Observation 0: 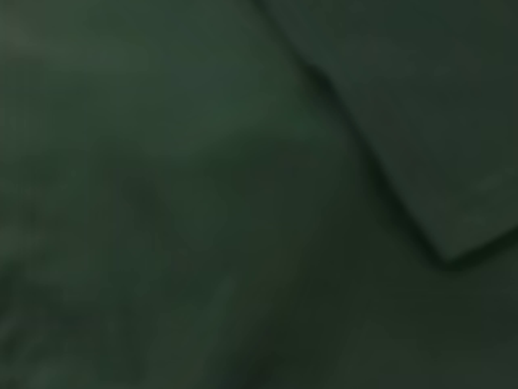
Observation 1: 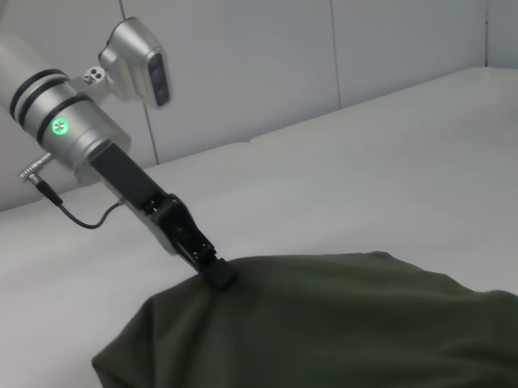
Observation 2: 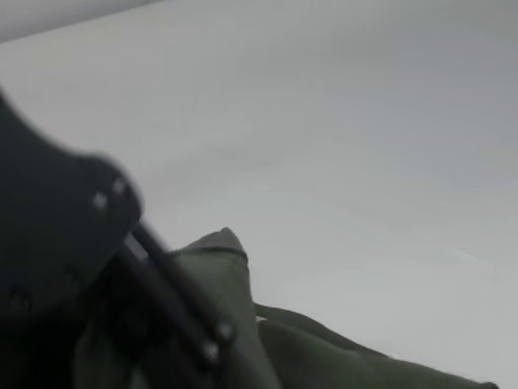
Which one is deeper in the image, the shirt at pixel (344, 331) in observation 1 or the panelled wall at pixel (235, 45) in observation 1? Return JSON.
{"answer": "panelled wall"}
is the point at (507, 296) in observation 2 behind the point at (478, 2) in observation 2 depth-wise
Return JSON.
{"answer": false}
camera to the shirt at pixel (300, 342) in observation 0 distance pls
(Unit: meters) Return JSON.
{"answer_m": 0.253}
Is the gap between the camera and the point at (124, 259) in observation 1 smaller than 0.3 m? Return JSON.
{"answer": false}
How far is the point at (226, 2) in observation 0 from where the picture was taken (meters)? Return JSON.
{"answer_m": 0.307}
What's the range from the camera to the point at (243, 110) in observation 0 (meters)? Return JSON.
{"answer_m": 0.288}
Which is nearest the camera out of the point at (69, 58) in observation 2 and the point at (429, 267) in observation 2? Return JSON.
{"answer": "point at (429, 267) in observation 2"}
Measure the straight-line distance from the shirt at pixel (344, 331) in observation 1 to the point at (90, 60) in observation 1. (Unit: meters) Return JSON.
{"answer_m": 0.606}
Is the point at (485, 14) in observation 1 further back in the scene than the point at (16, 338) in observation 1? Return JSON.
{"answer": true}
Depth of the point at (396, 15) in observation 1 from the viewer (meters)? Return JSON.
{"answer_m": 1.102}
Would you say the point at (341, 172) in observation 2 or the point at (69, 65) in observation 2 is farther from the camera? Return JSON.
{"answer": "point at (69, 65) in observation 2"}
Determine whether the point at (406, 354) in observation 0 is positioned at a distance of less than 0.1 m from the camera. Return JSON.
{"answer": false}
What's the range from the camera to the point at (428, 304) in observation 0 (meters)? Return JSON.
{"answer_m": 0.268}
